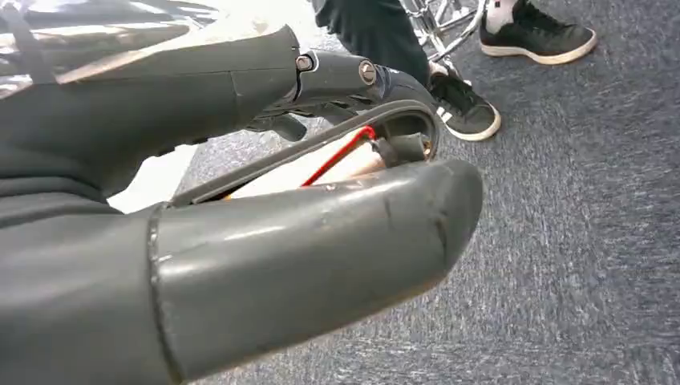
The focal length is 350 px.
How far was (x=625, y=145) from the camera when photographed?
0.66 meters

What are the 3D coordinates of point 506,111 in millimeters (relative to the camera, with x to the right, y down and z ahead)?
(408, -204, 846)

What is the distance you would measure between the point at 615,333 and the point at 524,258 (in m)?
0.17

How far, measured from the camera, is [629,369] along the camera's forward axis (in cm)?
47.6

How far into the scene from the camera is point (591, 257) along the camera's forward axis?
0.58 m

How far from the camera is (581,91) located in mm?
767

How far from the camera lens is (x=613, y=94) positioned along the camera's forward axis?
726mm

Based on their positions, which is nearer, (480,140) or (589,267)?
(589,267)

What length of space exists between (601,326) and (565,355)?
7.0 cm

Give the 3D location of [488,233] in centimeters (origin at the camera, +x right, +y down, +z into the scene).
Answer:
(30.6, 8.0, 71.0)

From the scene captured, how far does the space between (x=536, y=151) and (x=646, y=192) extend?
20.8 centimetres

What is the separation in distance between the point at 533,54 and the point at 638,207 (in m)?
0.45

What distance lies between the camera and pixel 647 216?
57.8 cm

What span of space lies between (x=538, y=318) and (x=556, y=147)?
36.8 cm

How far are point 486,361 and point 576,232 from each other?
282 millimetres

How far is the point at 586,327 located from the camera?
529 mm

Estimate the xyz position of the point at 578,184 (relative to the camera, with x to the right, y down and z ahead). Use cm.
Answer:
(46.3, -1.9, 66.8)

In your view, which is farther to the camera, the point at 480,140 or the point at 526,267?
the point at 480,140

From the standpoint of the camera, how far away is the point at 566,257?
0.61 metres

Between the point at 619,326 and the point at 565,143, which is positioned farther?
the point at 565,143

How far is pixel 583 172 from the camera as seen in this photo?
674mm
